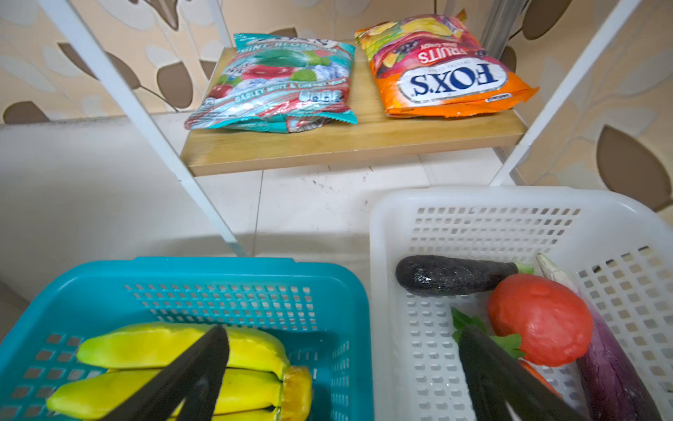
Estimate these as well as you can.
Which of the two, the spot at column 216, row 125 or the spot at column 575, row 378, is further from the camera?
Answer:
the spot at column 575, row 378
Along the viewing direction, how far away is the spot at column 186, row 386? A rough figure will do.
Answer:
approx. 71 mm
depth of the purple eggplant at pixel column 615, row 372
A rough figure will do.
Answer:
approx. 198 mm
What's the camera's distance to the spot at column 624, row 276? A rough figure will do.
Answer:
approx. 226 mm
